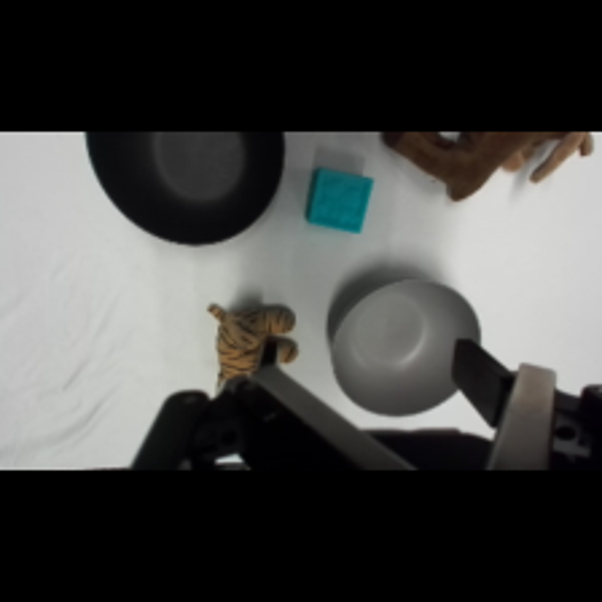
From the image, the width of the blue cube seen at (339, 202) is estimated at 5.8 centimeters.
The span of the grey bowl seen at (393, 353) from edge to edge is 17.5 centimeters.
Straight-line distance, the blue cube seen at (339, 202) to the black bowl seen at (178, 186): 17.8 centimeters.
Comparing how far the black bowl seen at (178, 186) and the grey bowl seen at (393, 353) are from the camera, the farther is the grey bowl.
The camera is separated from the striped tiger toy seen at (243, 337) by 37.4 centimeters.
